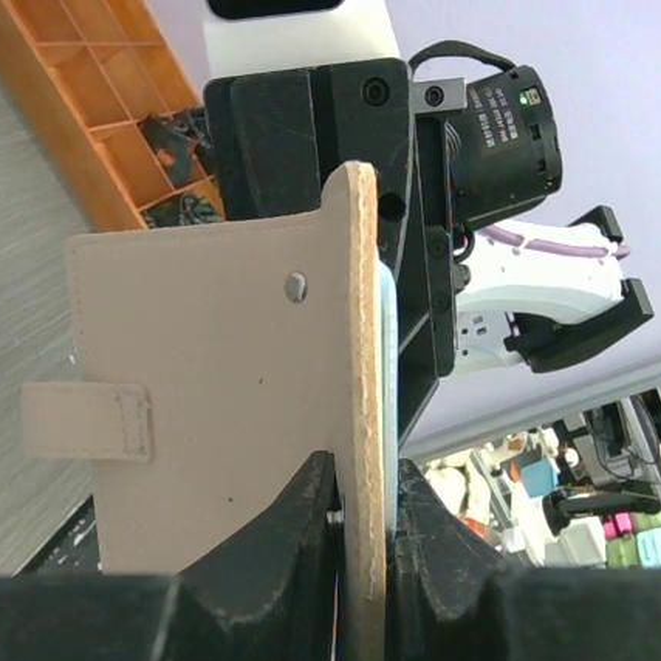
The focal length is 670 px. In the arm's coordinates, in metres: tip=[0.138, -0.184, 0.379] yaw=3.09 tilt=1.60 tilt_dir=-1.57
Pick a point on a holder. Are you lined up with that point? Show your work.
Holder: pixel (209, 372)
Where the gripper would land, going straight down: (190, 516)
Gap right in the picture ≈ -0.022 m (measured in the arm's xy plane; from this camera angle, the point appears right of the landing spot)
Gap up in the picture ≈ 0.022 m
Picture right, in the arm's axes = (cos(yaw), sin(yaw)) = (cos(3.09), sin(3.09)) = (-0.999, 0.052)
Picture up, in the arm's axes = (-sin(yaw), cos(yaw)) = (-0.052, -0.999)
Move = gap right × picture right + gap up × picture up = -0.022 × (-0.999, 0.052) + 0.022 × (-0.052, -0.999) = (0.021, -0.023) m
New position = tip + move = (0.138, -0.184) + (0.021, -0.023) = (0.159, -0.207) m
Distance to move = √(0.021² + (-0.023)²) = 0.031 m
Lined up (within 0.02 m)? 0.031 ≥ 0.02, so no
